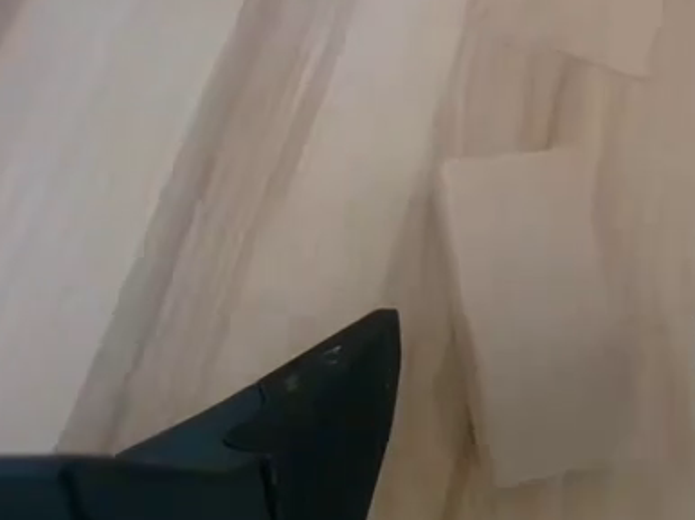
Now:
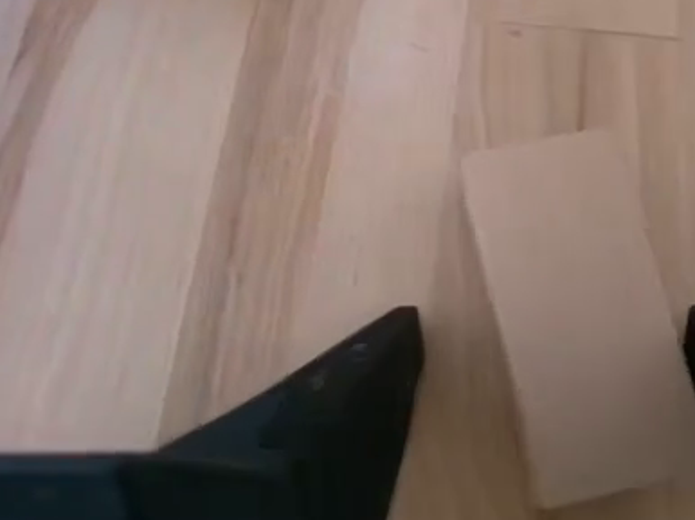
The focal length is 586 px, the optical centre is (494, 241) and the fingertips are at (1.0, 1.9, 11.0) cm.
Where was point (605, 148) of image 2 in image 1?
[571, 171]
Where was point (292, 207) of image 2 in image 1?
[268, 163]
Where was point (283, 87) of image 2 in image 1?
[277, 45]
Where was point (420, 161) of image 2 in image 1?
[398, 148]
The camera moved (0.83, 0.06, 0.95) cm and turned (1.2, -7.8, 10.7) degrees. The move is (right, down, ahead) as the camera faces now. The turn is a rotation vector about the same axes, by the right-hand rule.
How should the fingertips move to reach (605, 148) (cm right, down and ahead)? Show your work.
In image 1: (571, 171)
Lens distortion: small
Corrected for the turn = (571, 171) rotated by (-1.2, 7.8, -10.7) degrees = (640, 161)
Parallax in x = 640 - 605 = 35 px
Pixels from centre = 640 - 494 = 146 px
Depth = (focal length * move right - pixels from centre * move ahead) / parallax = (586 * 0.83 - 146 * 0.95) / 35 = (486.38 - 138.7) / 35 = 347.68 / 35 = 9.9 cm
Right of the camera = (x - centre x) * depth / focal length = (605 - 494) * 9.9 / 586 = 1.9 cm
Down from the camera = (y - centre y) * depth / focal length = (148 - 241) * 9.9 / 586 = -1.6 cm
Offset = (right, down, depth) - fingertips = (1.9, -1.6, 9.9) - (1.0, 1.9, 11.0) = (0.9, -3.5, -1.1) cm
Would the fingertips close on that exact spot? no
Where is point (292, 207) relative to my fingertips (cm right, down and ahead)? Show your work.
In image 1: (268, 163)
Lens distortion: small
Corrected for the turn = (268, 163) rotated by (-1.2, 7.8, -10.7) degrees = (347, 213)
Parallax in x = 347 - 292 = 55 px
Pixels from centre = 347 - 494 = -147 px
Depth = (focal length * move right - pixels from centre * move ahead) / parallax = (586 * 0.83 - (-147) * 0.95) / 55 = (486.38 - (-139.65)) / 55 = 626.03 / 55 = 11.4 cm
Right of the camera = (x - centre x) * depth / focal length = (292 - 494) * 11.4 / 586 = -3.9 cm
Down from the camera = (y - centre y) * depth / focal length = (207 - 241) * 11.4 / 586 = -0.7 cm
Offset = (right, down, depth) - fingertips = (-3.9, -0.7, 11.4) - (1.0, 1.9, 11.0) = (-4.9, -2.6, 0.4) cm
Would the fingertips close on that exact spot? no
